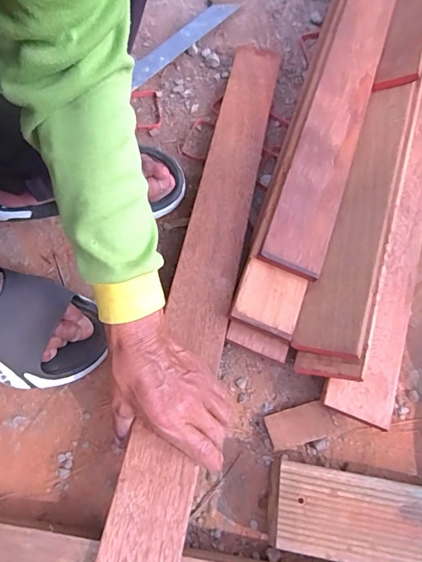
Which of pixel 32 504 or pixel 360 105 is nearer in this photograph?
pixel 32 504

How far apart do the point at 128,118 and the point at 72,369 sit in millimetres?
255

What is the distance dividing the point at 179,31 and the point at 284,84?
0.181m

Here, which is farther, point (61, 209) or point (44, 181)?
point (44, 181)

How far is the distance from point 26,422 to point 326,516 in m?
0.292

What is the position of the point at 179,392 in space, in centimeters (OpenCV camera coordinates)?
(-2.7, 9.1, 34.8)

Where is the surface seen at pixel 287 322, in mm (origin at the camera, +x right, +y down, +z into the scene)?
(73, 41, 426)

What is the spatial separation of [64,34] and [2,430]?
36.2 cm

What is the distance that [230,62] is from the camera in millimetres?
635

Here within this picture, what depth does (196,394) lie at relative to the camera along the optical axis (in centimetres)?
35.9

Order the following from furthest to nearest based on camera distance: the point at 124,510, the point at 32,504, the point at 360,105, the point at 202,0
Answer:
the point at 202,0 > the point at 360,105 > the point at 32,504 > the point at 124,510

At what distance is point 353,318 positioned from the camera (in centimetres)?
42.0

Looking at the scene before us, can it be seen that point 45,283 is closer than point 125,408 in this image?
No

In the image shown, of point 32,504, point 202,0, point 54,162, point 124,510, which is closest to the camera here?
point 54,162

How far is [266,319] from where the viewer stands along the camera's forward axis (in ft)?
1.385

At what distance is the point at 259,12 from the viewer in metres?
0.691

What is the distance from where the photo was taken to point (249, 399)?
0.456 m

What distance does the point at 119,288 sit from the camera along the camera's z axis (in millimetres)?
326

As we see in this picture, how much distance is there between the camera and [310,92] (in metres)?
0.541

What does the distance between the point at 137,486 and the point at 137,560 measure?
0.172 feet

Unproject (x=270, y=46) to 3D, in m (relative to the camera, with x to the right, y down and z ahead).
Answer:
(0.088, -0.358, 0.660)

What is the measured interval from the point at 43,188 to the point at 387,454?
1.466ft

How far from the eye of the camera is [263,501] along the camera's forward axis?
1.355 feet
